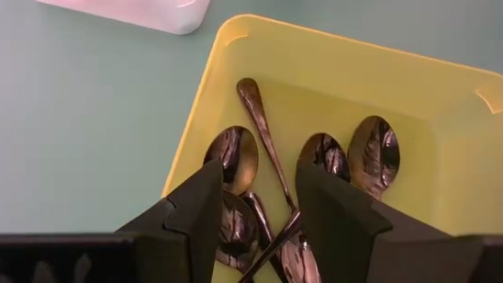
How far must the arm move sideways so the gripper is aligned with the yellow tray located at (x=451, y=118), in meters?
About 0.150 m to the right, I think.
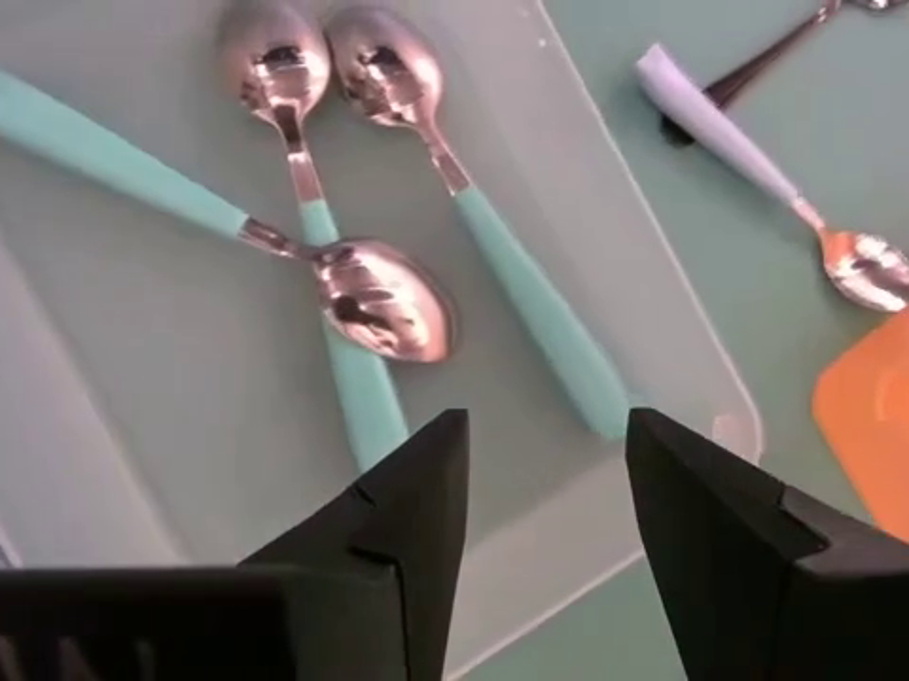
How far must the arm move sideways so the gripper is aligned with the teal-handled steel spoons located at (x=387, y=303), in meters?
About 0.053 m to the left, I think.
